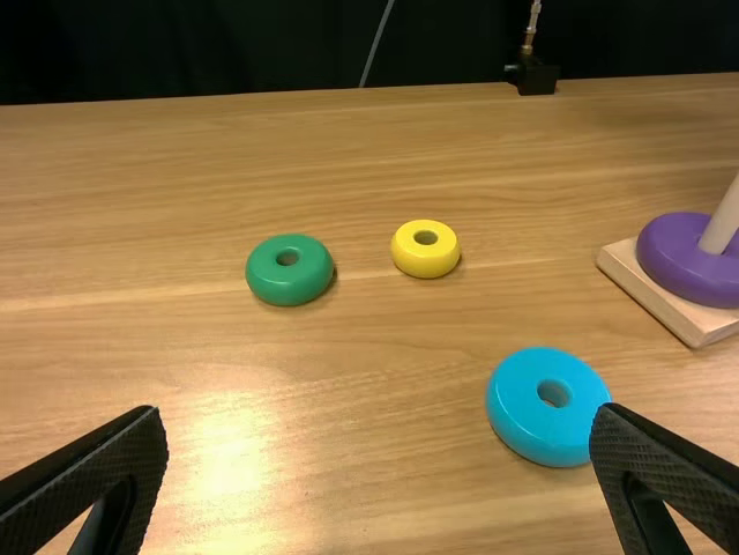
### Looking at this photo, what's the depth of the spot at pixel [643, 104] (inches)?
21.3 inches from the camera.

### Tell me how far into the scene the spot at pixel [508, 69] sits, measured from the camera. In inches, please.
That's 22.6 inches.

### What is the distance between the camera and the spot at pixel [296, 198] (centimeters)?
The spot at pixel [296, 198] sits about 38.8 centimeters away.

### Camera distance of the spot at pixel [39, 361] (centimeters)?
The camera is 26.0 centimeters from the spot at pixel [39, 361].

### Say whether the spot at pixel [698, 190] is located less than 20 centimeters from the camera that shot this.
no

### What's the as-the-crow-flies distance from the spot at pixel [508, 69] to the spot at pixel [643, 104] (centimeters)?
It comes to 16.8 centimeters.

